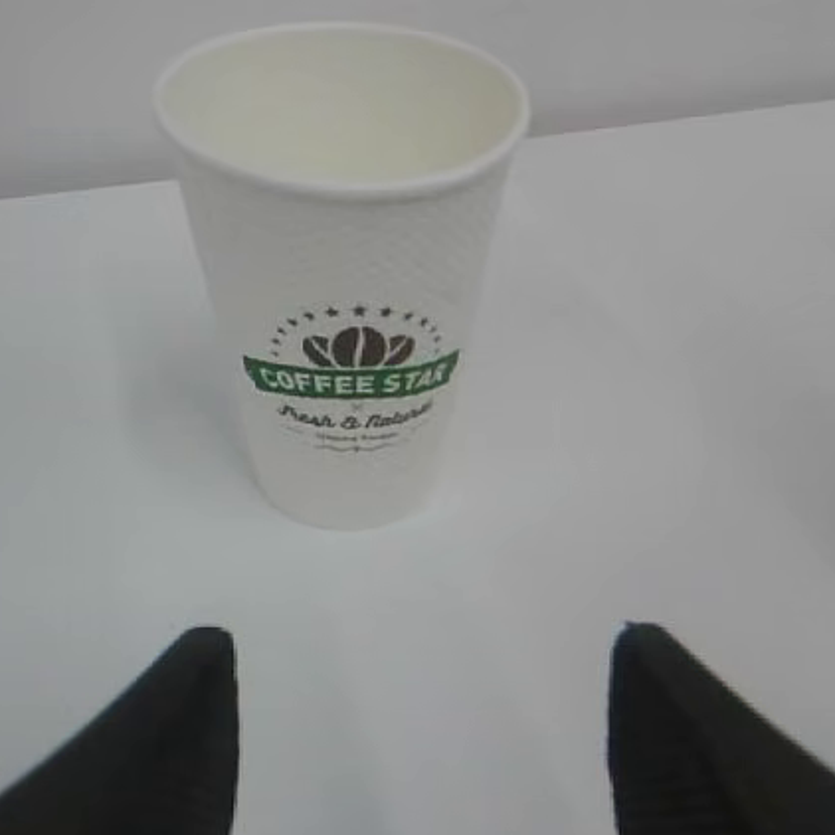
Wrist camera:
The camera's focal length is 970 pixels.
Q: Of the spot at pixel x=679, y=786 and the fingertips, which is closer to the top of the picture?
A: The fingertips.
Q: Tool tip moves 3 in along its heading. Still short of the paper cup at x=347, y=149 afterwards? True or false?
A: True.
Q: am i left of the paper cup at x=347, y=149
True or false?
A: False.
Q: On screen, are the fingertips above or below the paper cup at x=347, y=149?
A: Below.
